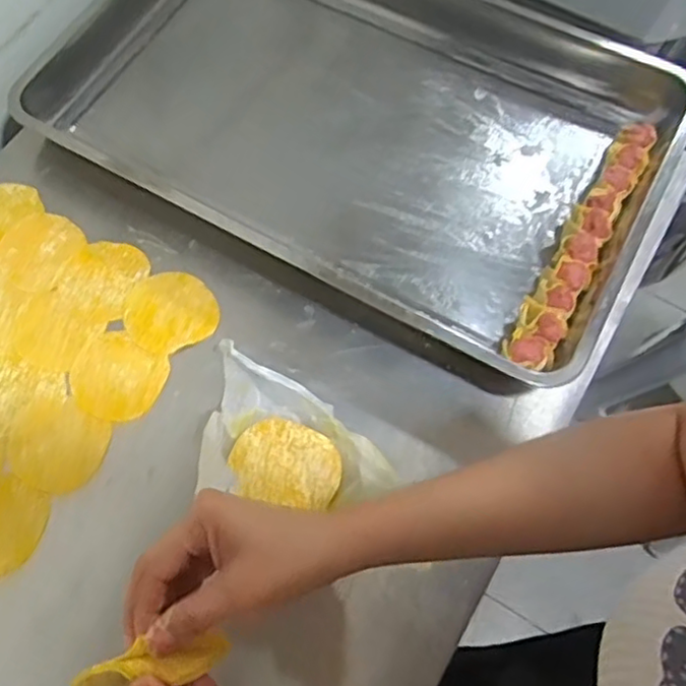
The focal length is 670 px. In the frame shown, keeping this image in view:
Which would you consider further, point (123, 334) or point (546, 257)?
point (546, 257)

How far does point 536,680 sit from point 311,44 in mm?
665

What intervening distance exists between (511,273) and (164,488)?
1.230 ft

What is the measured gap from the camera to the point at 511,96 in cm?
75.9

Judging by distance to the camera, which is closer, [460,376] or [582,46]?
[460,376]

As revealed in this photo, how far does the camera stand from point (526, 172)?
2.358ft

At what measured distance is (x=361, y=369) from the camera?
23.72 inches

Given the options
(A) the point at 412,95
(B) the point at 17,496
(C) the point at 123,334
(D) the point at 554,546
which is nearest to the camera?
(D) the point at 554,546

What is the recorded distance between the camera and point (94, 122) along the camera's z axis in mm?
695

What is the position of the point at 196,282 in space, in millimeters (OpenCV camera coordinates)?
(-141, -56, 622)

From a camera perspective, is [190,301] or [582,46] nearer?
[190,301]

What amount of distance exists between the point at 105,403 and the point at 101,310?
9.3 cm

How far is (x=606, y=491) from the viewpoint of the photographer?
1.250 ft

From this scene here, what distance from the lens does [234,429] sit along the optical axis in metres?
0.52

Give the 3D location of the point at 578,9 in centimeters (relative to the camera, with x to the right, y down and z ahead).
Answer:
(27.7, -40.4, 89.4)

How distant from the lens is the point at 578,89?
29.89 inches

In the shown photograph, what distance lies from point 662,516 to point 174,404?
0.36 metres

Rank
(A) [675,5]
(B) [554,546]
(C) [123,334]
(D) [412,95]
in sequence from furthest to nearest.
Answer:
(A) [675,5]
(D) [412,95]
(C) [123,334]
(B) [554,546]

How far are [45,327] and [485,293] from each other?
0.41m

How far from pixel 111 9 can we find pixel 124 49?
4.1 cm

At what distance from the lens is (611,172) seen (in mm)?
682

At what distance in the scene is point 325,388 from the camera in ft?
1.92

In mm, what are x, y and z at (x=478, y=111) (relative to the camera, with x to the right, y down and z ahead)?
(134, -241, 747)
